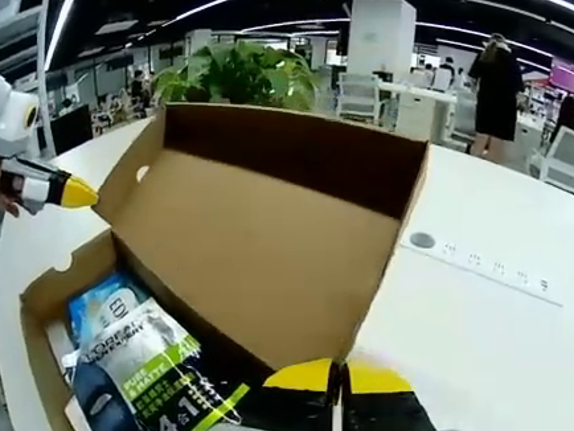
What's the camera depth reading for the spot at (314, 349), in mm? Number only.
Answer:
153
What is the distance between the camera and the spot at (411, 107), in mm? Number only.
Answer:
2633
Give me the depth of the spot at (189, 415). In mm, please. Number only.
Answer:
139
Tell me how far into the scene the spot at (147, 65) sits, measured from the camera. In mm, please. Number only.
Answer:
5351
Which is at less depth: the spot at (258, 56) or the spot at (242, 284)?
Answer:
spot at (242, 284)
